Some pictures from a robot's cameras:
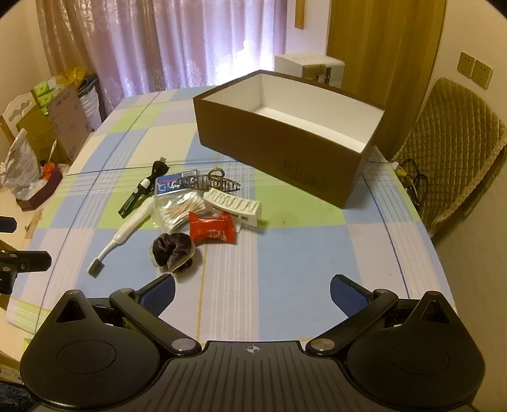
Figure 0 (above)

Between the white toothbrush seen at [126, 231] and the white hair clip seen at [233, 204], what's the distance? ~192mm.
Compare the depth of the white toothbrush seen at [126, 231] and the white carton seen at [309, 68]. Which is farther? The white carton.
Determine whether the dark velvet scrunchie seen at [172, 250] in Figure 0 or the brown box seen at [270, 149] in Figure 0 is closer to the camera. The dark velvet scrunchie.
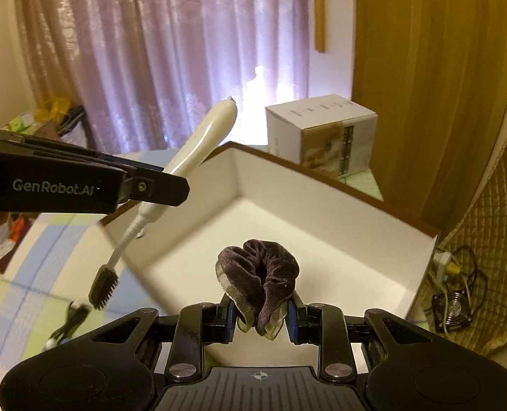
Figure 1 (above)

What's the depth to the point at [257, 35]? ~1184mm.
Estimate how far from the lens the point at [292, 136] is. ~454mm.
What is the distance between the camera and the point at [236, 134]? ~1573mm.
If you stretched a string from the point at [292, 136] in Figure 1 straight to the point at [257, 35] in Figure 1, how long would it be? ~1065mm.
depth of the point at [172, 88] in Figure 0 ~1467mm.
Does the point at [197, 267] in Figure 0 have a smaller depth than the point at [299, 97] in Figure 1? Yes.
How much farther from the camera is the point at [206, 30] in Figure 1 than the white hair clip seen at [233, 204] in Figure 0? 816mm.
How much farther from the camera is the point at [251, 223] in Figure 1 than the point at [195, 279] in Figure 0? 130mm.
